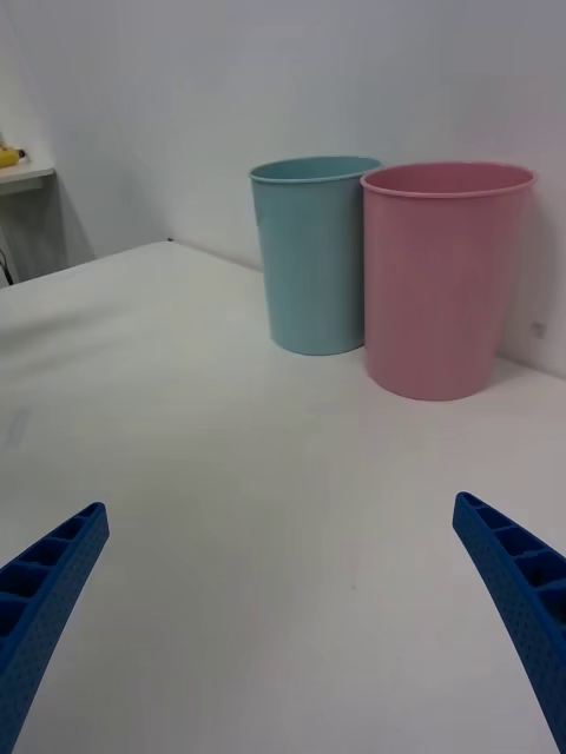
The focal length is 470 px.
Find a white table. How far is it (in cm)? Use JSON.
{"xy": [235, 471], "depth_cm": 44.8}
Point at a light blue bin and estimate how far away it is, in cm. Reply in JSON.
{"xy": [313, 255], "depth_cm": 53.8}
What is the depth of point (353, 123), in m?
0.61
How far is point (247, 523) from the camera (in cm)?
39.5
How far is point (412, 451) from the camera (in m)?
0.45
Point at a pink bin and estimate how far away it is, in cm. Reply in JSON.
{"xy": [442, 277], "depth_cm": 43.8}
